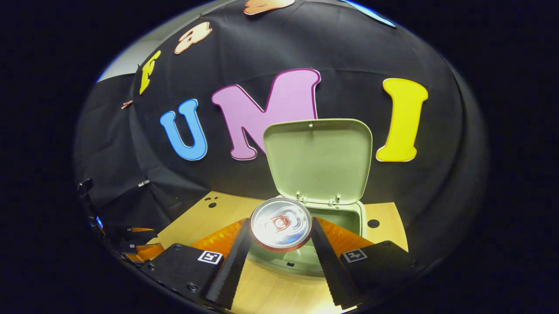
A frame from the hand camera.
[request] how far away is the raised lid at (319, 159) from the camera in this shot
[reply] approx. 23 cm
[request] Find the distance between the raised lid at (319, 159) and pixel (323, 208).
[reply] approx. 12 cm
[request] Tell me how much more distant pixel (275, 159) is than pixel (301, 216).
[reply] approx. 14 cm
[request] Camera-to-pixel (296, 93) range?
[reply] approx. 31 cm
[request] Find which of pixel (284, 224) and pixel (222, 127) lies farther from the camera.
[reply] pixel (222, 127)
